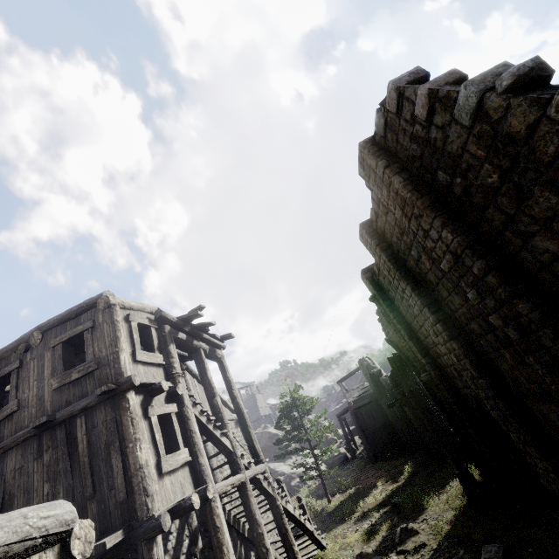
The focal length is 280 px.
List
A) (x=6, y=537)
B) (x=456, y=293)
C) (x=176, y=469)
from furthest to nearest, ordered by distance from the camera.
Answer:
(x=456, y=293) > (x=176, y=469) > (x=6, y=537)

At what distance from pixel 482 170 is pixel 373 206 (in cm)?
556

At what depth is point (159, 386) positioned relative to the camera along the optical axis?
740 cm

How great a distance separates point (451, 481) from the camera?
48.9 feet

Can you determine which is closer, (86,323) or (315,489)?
(86,323)

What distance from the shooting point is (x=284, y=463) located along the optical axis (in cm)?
3369

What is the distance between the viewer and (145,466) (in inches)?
231

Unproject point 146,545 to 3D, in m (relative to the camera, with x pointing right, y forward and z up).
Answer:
(-2.43, 5.11, -4.86)

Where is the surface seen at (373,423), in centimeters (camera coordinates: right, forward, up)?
(916, 2727, -1402)

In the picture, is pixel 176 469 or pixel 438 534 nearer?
pixel 176 469

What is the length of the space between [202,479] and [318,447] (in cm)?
3664

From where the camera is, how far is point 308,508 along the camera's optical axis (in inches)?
768

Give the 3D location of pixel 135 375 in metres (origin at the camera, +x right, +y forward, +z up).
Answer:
(-3.48, 6.77, -2.32)

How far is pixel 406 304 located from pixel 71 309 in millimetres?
12872

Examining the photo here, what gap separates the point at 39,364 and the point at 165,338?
128 inches

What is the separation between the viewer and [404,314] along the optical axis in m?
14.0

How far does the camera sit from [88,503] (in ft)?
18.8

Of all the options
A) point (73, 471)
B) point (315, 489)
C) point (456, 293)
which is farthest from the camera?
point (315, 489)

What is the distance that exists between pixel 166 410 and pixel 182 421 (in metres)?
0.75

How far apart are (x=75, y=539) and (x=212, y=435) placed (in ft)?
18.9

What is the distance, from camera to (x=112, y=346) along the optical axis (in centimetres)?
721

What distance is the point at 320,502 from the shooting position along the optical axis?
21141mm

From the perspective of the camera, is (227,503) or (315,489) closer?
(227,503)
